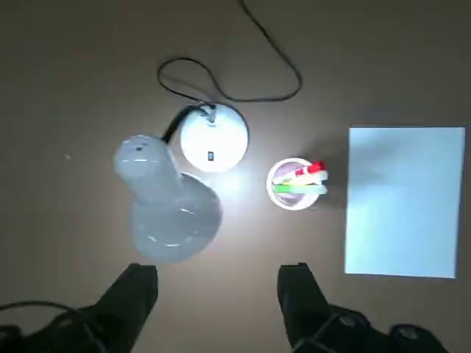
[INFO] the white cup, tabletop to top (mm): 86
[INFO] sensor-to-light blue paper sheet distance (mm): 556
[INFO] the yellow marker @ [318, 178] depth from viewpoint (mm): 461
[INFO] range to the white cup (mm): 528
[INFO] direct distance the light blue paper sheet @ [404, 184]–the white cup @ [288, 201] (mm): 237
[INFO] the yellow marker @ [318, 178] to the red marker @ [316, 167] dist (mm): 21
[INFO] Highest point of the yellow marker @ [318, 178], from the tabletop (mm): 122
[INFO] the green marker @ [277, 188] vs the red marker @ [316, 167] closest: red marker
